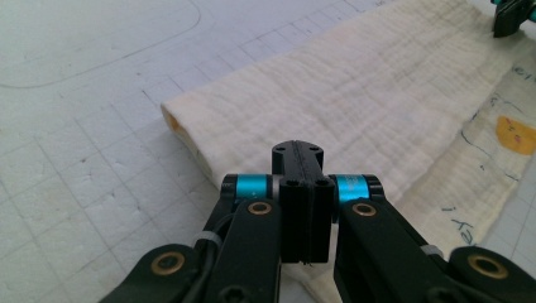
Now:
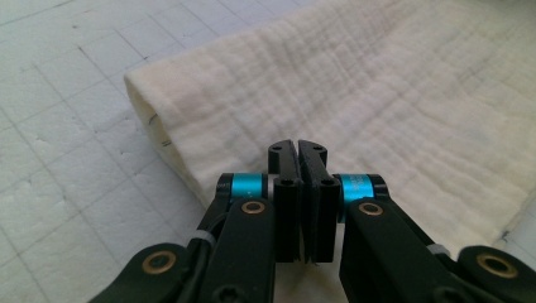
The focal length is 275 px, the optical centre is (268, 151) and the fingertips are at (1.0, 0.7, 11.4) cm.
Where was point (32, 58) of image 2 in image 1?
[108, 99]
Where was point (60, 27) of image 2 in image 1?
[127, 74]
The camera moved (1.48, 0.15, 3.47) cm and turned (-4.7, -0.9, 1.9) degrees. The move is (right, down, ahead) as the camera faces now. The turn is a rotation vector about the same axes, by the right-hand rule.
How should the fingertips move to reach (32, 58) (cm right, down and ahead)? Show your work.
Same point in image 1: (108, 99)
Lens distortion: small
With the camera's turn undone = (108, 99) rotated by (4.7, 0.9, -1.9) degrees = (109, 81)
Shift in x = 109 - 32 = 77 px
Pixels from centre = 109 - 268 = -159 px
Depth = (focal length * move right - pixels from centre * move ahead) / shift = (275 * 1.48 - (-159) * 3.47) / 77 = (407 - (-551.73)) / 77 = 958.73 / 77 = 12.5 cm
Right of the camera = (x - centre x) * depth / focal length = (32 - 268) * 12.5 / 275 = -10.7 cm
Down from the camera = (y - centre y) * depth / focal length = (58 - 151) * 12.5 / 275 = -4.2 cm
Offset = (right, down, depth) - fingertips = (-10.7, -4.2, 12.5) - (1.0, 0.7, 11.4) = (-11.7, -4.9, 1.1) cm
Is that point where the fingertips would close? no
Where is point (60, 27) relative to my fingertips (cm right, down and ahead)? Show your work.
Same point in image 1: (127, 74)
Lens distortion: small
With the camera's turn undone = (127, 74) rotated by (4.7, 0.9, -1.9) degrees = (126, 55)
Shift in x = 126 - 60 = 66 px
Pixels from centre = 126 - 268 = -142 px
Depth = (focal length * move right - pixels from centre * move ahead) / shift = (275 * 1.48 - (-142) * 3.47) / 66 = (407 - (-492.74)) / 66 = 899.74 / 66 = 13.6 cm
Right of the camera = (x - centre x) * depth / focal length = (60 - 268) * 13.6 / 275 = -10.3 cm
Down from the camera = (y - centre y) * depth / focal length = (27 - 151) * 13.6 / 275 = -6.1 cm
Offset = (right, down, depth) - fingertips = (-10.3, -6.1, 13.6) - (1.0, 0.7, 11.4) = (-11.3, -6.8, 2.2) cm
Is that point where the fingertips would close? no
